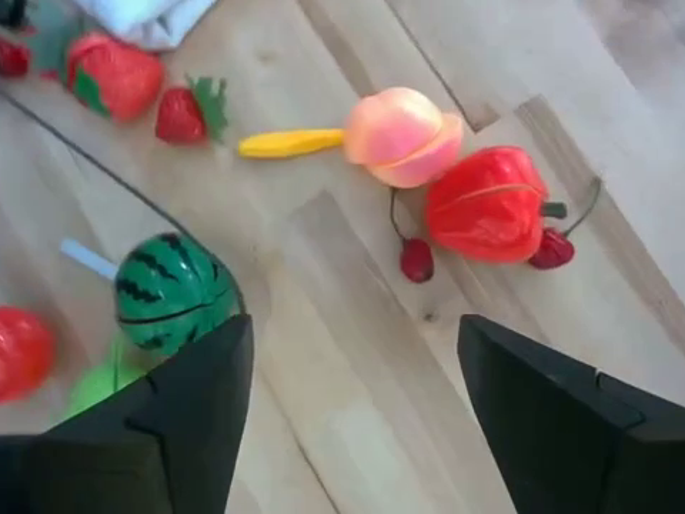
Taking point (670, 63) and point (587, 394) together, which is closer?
point (587, 394)

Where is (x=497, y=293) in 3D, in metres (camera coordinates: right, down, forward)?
(0.088, 0.021, 0.268)

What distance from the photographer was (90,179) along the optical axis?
0.280m

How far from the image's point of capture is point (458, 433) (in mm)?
267

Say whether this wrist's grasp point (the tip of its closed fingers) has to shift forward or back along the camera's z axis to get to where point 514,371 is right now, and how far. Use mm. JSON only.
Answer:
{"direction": "back", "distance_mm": 26}

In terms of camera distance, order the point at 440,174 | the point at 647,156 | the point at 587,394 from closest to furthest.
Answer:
the point at 587,394 → the point at 440,174 → the point at 647,156

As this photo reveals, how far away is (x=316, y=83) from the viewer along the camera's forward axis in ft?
0.902

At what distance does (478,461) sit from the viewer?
266 millimetres

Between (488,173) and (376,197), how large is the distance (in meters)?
0.070

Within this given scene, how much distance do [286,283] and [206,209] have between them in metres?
0.066

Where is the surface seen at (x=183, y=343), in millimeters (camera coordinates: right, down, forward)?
(-78, 42, 223)

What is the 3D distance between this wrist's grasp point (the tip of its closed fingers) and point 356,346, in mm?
165

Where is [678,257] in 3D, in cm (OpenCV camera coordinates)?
(18.6, 0.0, 26.3)

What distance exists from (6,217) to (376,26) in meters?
0.257

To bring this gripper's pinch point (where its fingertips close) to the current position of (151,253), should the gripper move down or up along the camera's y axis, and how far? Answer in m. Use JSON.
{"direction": "up", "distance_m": 0.020}

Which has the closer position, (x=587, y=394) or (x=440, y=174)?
(x=587, y=394)

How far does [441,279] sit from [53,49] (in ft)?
0.843

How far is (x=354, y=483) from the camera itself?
269mm

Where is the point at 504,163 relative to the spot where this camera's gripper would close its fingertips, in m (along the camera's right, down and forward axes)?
(0.070, -0.062, 0.114)

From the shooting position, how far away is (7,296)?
0.919 feet

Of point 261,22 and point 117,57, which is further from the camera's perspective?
point 261,22

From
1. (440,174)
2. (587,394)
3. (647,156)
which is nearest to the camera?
(587,394)

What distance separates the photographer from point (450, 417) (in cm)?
26.7

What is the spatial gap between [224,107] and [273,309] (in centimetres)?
12.4

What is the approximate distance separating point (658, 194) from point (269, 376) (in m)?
0.244

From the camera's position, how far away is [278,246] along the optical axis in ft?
0.899

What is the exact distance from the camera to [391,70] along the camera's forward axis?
27.3 cm
